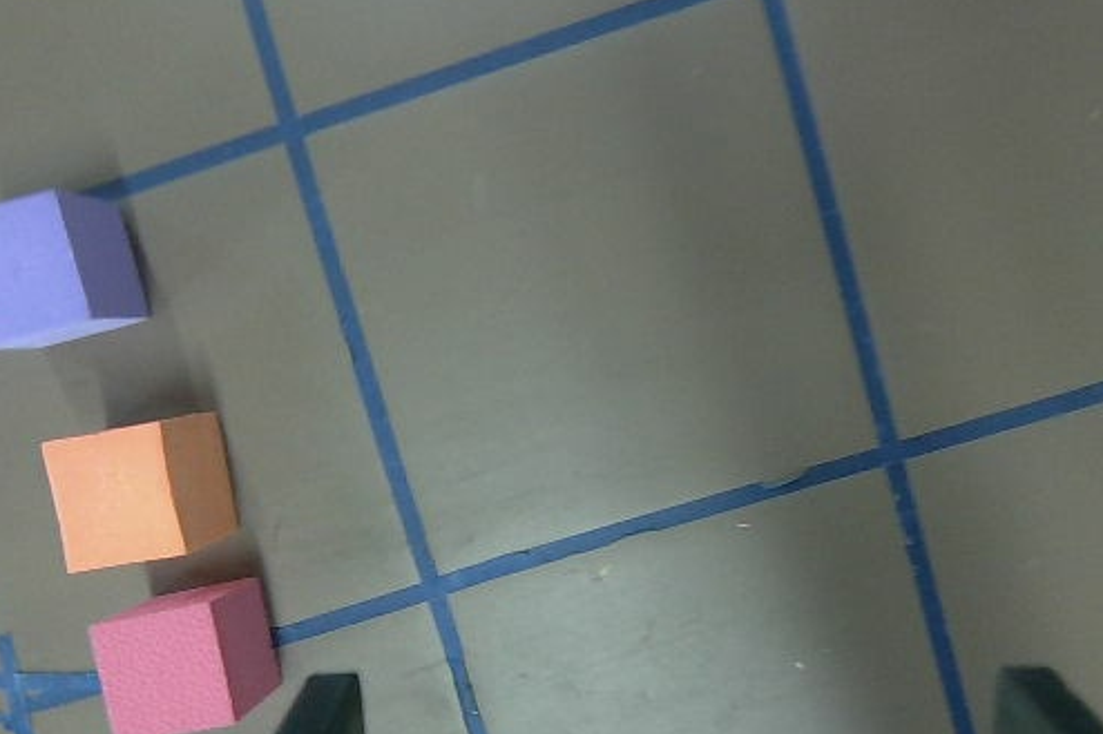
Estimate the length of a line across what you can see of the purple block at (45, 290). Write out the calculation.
Physical span ≈ 6.5 cm
Edge pixels: (20, 199), (60, 341)
Apparent span = √((60 − 20)² + (341 − 199)²) = 148 px
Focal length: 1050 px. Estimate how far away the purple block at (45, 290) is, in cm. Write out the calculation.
Depth = focal length × physical span / apparent span = 1050 × 6.5 / 148 = 46.1 cm
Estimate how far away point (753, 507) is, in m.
0.522
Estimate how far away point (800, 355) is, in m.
0.513
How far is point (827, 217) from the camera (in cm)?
50.6
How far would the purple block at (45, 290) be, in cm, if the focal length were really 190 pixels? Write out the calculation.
Depth = focal length × physical span / apparent span = 190 × 6.5 / 148 = 8.3 cm
